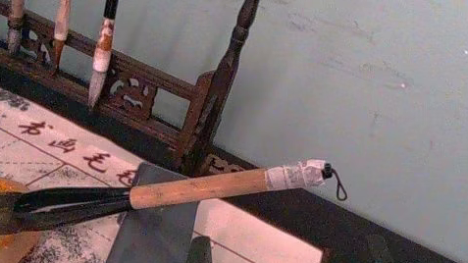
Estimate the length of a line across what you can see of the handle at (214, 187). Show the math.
Actual size ≈ 11.5 cm
Edge pixels: (131, 200), (325, 170)
Size in the image = sqrt((325 - 131)^2 + (200 - 170)^2) = 196 px
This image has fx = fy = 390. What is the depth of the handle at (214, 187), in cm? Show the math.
Depth = focal length * actual size / size in the image = 390 * 11.5 / 196 = 22.9 cm
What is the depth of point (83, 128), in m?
0.393
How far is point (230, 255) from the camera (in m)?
0.316
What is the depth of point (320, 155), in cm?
43.6
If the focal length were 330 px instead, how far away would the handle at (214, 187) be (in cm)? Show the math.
Depth = focal length * actual size / size in the image = 330 * 11.5 / 196 = 19.4 cm
